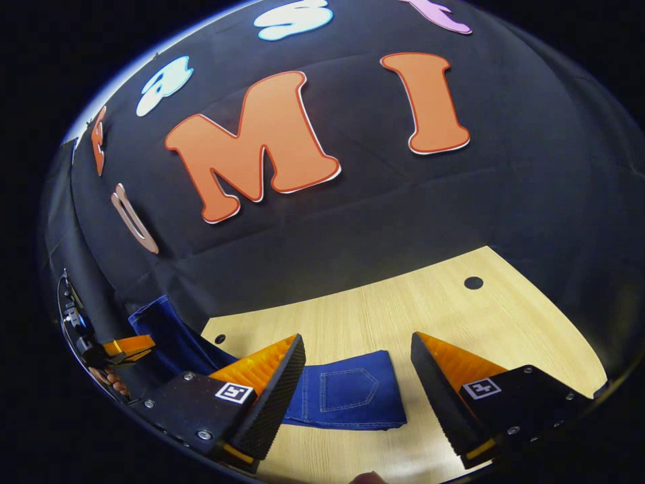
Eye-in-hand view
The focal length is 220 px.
Which of the two, the stitched back pocket at pixel (x=350, y=390) or the surface at (x=291, y=288), is further from the camera? Answer: The surface at (x=291, y=288).
Depth estimate for the surface at (x=327, y=114), please. Answer in cm. Answer: About 33.9 cm.
How much distance lies between the surface at (x=291, y=288) and the stitched back pocket at pixel (x=350, y=390), point to point? Answer in cm. Answer: About 37.2 cm.
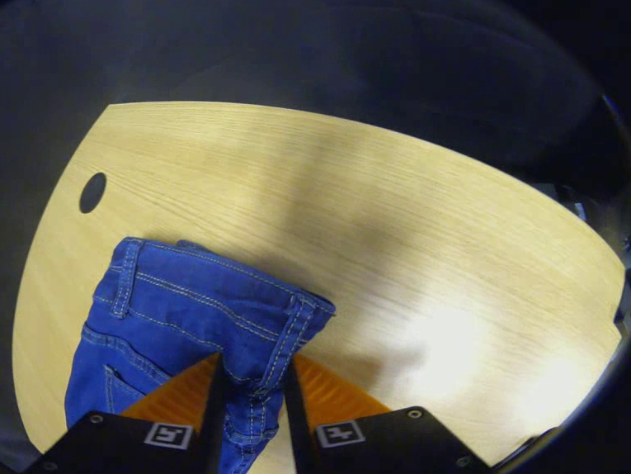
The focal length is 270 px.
Which of the two, the surface at (x=136, y=354) or the surface at (x=87, y=163), is further from the camera? Answer: The surface at (x=87, y=163).
Depth estimate for the light wooden table at pixel (x=380, y=214), please. Answer in cm. Answer: About 15.0 cm.
How much distance lies between the blue denim jeans at pixel (x=181, y=305) and the light wooden table at pixel (x=380, y=214), point to point? Answer in cm. Answer: About 13.1 cm.
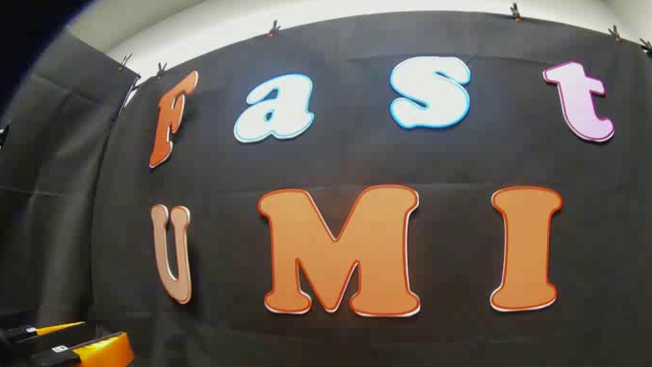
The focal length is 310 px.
Which of the two, the surface at (x=403, y=52) or the black cloth wall at pixel (x=416, y=359), is further from the camera? Answer: The surface at (x=403, y=52).
Depth estimate for the surface at (x=622, y=161), please. Answer in cm. Answer: About 47.5 cm.
How much distance lies between the surface at (x=622, y=161) and the surface at (x=403, y=52), point to point? Answer in cm. Answer: About 62.0 cm.
